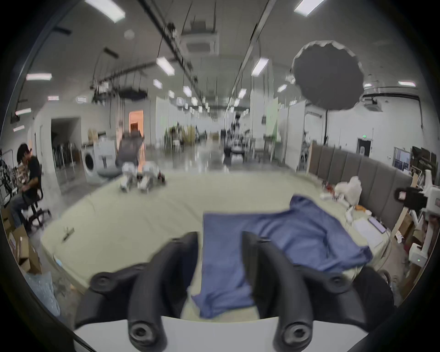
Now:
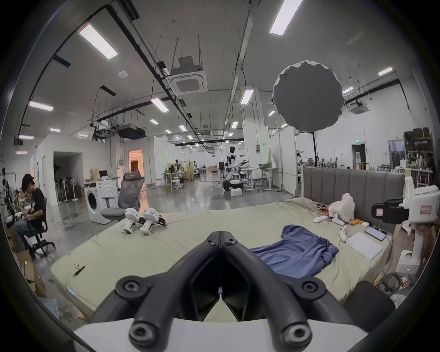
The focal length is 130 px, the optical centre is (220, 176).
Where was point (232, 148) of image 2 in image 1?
[238, 115]
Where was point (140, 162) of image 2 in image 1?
[141, 124]
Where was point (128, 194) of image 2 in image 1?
[126, 153]
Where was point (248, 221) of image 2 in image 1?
[254, 186]
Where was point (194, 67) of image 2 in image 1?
[207, 31]
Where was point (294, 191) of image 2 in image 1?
[296, 168]
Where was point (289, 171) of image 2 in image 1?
[293, 147]
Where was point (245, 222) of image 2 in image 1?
[250, 187]
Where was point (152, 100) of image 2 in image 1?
[158, 60]
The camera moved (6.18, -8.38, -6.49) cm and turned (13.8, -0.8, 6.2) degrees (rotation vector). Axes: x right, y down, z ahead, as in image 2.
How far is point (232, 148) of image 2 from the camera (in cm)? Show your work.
In image 1: (238, 115)
Lens distortion: small
With the camera's turn undone = (238, 115) rotated by (-13.8, 0.8, -6.2) degrees = (234, 148)
Parallax in x = 234 - 232 = 2 px, too small to triangulate
Depth by eye ≈ 452.8 cm
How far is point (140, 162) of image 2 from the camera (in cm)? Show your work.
In image 1: (141, 124)
Lens distortion: too large to triangulate
Depth by eye ≈ 673.3 cm
